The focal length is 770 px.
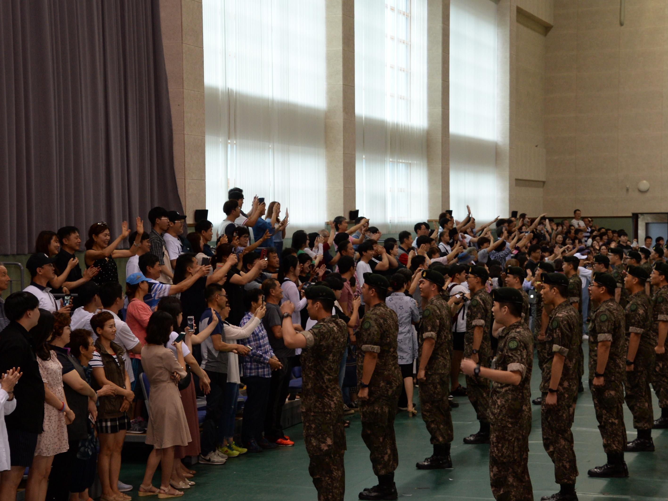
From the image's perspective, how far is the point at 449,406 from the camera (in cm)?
811

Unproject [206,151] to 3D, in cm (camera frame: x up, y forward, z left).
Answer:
(166, 1292, 213)

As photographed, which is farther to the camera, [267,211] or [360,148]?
[360,148]

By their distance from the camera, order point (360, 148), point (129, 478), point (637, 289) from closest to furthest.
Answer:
1. point (129, 478)
2. point (637, 289)
3. point (360, 148)

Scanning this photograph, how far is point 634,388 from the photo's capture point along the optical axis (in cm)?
857

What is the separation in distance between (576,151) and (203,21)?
1974cm

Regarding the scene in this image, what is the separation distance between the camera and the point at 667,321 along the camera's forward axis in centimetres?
954

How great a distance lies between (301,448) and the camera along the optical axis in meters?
8.33

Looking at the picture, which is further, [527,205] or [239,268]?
[527,205]

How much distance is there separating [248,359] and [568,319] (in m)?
3.20

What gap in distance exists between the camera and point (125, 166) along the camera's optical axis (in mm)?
10981

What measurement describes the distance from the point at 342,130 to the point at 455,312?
7455mm

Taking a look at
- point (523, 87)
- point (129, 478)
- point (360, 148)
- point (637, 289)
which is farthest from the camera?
point (523, 87)

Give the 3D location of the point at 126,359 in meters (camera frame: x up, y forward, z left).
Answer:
(-0.99, 6.95, 1.87)

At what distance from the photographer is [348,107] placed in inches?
663

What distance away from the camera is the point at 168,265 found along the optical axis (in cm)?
898

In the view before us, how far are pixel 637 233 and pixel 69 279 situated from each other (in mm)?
24273

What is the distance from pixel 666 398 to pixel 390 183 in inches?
421

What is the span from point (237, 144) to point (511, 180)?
1472 centimetres

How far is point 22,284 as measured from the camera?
8.17m

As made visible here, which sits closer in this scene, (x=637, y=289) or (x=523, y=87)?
(x=637, y=289)

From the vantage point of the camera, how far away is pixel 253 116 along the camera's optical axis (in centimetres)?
1414

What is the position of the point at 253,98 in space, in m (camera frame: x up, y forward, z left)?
(2.78, 14.12, 1.47)
